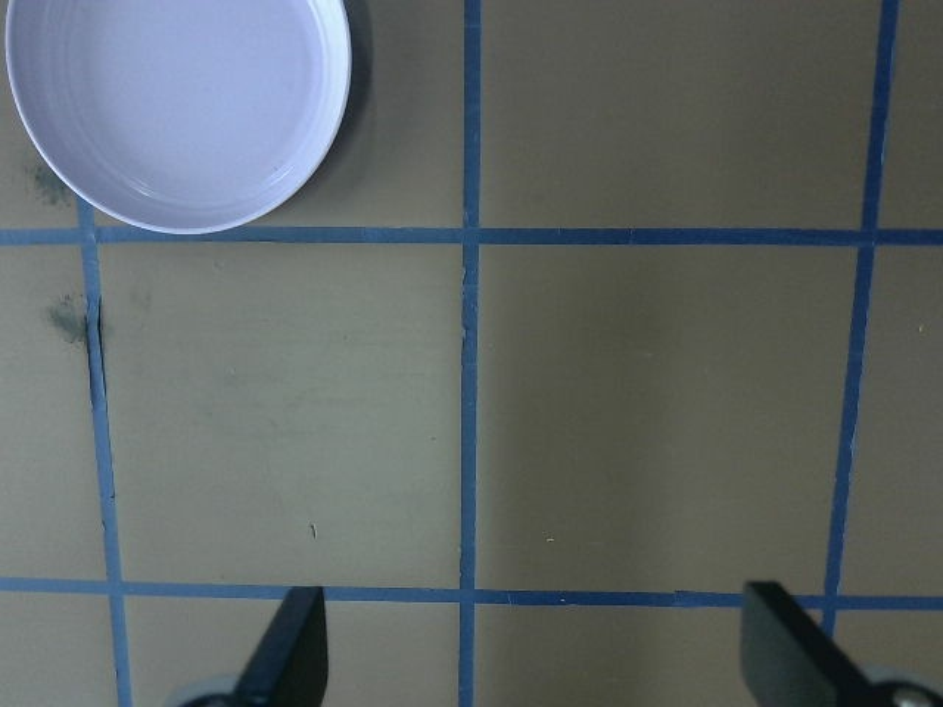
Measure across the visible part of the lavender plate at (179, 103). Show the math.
Physical span ~ 18.4 cm
Opposite edges: (21, 117), (342, 117)
Span in pixels = 342 - 21 = 321 px
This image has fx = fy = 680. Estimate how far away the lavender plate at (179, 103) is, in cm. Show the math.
Distance = focal length * physical span / span in pixels = 680 * 18.4 / 321 = 39.0 cm
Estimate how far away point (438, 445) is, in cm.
43.9
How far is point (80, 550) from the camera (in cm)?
45.9
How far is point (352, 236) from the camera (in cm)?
41.9
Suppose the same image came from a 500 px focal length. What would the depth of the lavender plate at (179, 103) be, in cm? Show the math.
Distance = focal length * physical span / span in pixels = 500 * 18.4 / 321 = 28.7 cm
